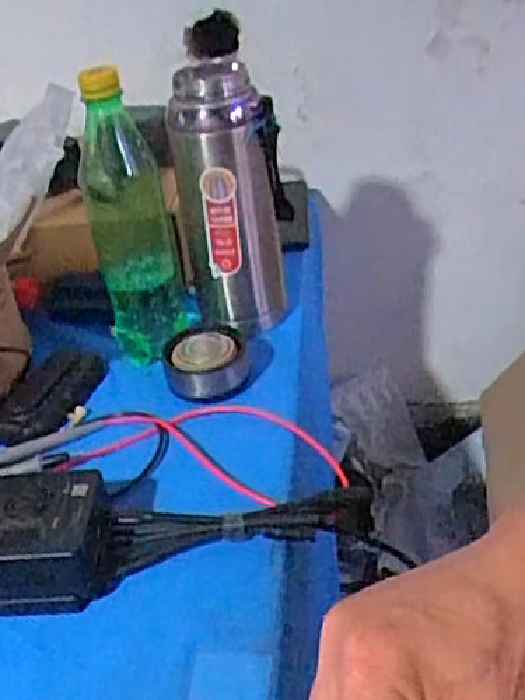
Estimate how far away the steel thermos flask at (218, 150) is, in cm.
68.4
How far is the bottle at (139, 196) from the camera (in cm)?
65.9
